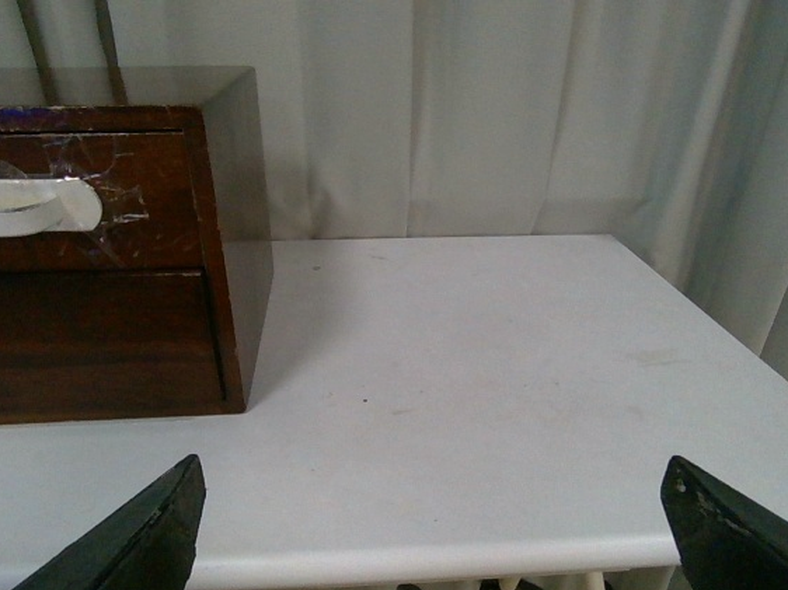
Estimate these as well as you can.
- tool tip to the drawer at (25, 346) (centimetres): 35.0
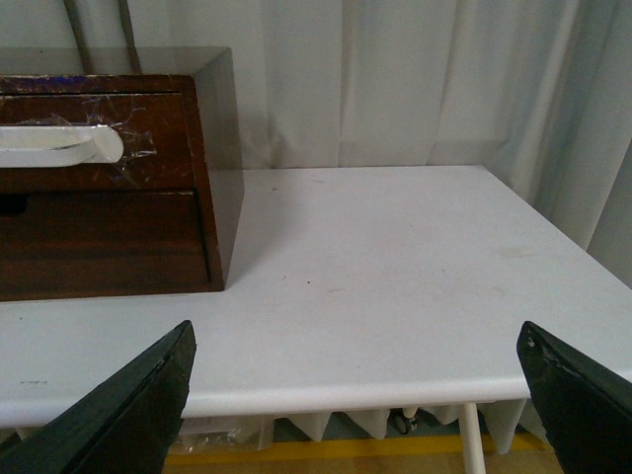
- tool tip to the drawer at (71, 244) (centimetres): 34.9
